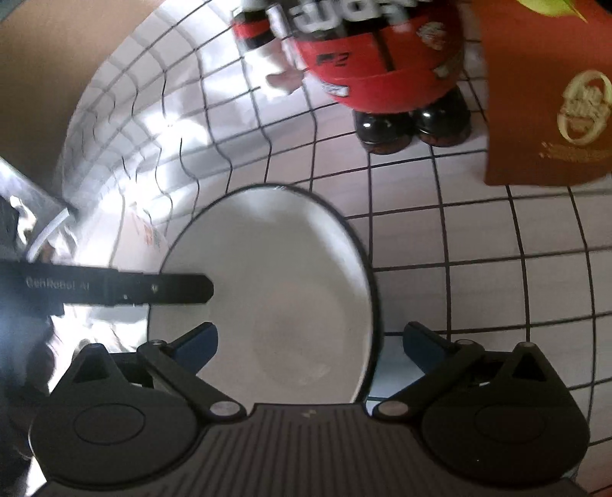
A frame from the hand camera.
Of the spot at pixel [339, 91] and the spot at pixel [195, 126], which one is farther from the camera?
the spot at pixel [195, 126]
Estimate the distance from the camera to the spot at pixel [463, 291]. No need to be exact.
14cm
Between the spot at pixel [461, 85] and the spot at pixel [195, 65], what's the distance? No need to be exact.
25cm
